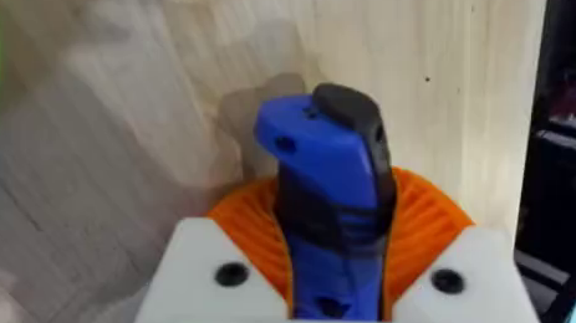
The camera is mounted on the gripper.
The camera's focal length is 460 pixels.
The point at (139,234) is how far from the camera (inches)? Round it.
around 7 inches

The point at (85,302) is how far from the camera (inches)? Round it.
around 6 inches

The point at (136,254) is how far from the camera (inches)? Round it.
around 7 inches

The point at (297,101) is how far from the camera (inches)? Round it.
around 7 inches

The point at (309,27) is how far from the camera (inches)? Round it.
around 7 inches

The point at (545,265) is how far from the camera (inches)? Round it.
around 98 inches

